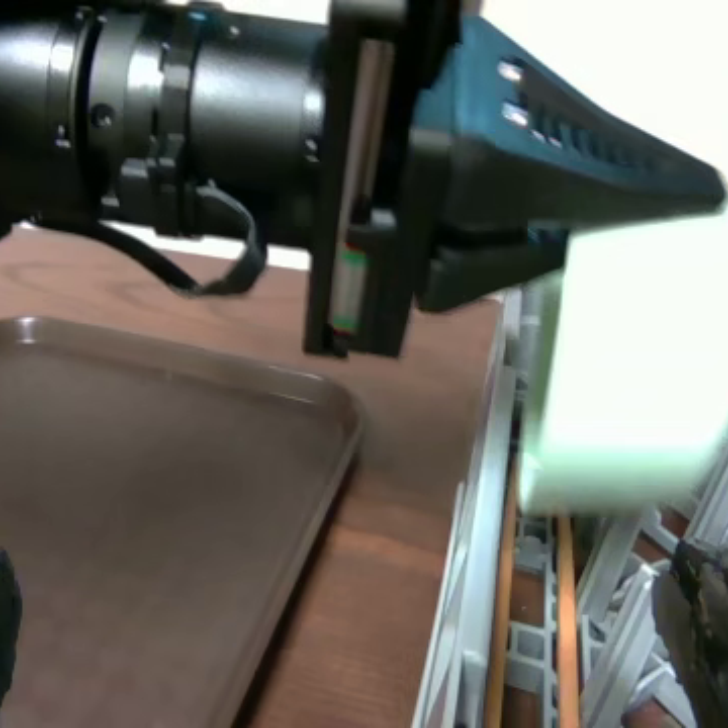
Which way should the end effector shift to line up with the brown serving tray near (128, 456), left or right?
left
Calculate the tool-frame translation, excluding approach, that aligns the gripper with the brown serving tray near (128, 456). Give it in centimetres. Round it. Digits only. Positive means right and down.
(-12, 14)
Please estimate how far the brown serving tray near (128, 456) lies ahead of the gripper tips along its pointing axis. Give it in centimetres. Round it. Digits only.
25
